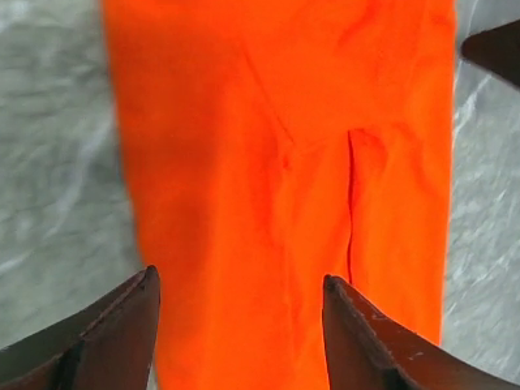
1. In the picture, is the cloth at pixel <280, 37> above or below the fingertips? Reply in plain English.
In the picture, the cloth at pixel <280, 37> is above the fingertips.
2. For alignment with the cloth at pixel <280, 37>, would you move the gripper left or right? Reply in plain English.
My answer: right.
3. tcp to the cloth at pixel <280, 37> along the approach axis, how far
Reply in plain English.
Looks like 0.147 m.
